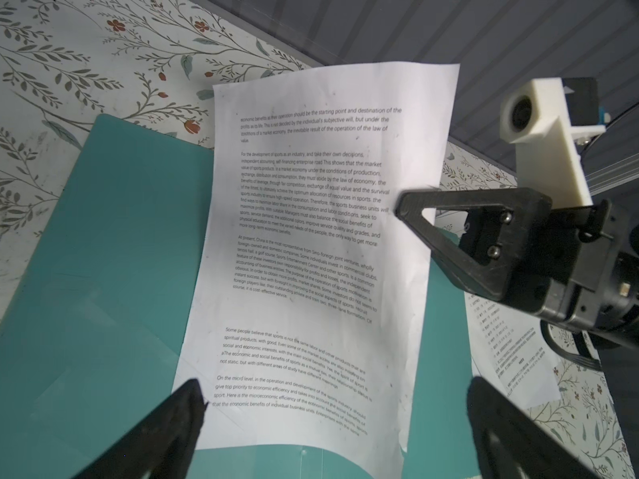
Estimate the camera's range to the spot at pixel 247,32. 385 mm
Compare the depth of the spot at pixel 344,333 and the spot at pixel 264,335; which is closer to the camera? the spot at pixel 344,333
Give me the range from the camera to the spot at pixel 382,334. 184 mm
Looking at this photo, what's the depth of the spot at pixel 262,114? 216 mm
Along the viewing direction, how far away is the spot at pixel 545,47? 404 mm
What distance separates the spot at pixel 469,408 from the camera? 90 mm
